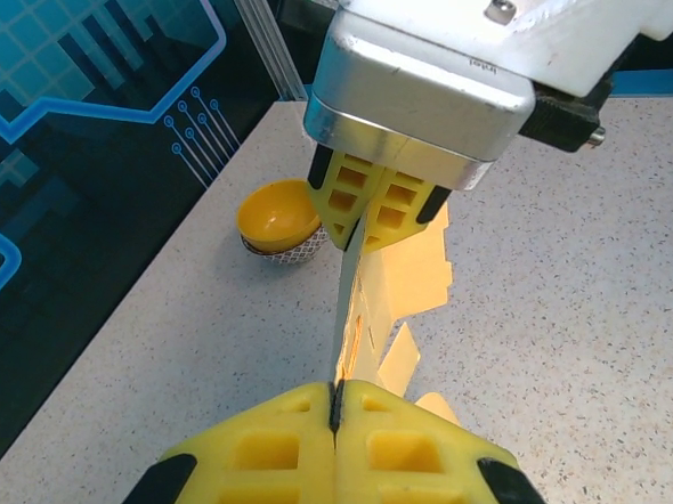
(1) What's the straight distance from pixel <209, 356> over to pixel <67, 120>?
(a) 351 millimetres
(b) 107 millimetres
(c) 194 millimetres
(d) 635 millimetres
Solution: (a) 351 millimetres
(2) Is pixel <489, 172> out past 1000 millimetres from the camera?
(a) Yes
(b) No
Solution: (b) No
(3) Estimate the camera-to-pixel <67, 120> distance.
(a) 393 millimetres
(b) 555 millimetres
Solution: (b) 555 millimetres
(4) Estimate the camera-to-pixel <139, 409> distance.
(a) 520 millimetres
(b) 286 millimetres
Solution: (a) 520 millimetres
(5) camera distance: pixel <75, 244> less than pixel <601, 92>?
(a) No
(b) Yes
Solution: (a) No
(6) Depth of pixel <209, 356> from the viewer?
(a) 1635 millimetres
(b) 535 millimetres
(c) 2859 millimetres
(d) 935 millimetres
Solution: (b) 535 millimetres
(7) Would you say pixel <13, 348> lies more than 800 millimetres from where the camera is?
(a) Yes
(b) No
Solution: (b) No
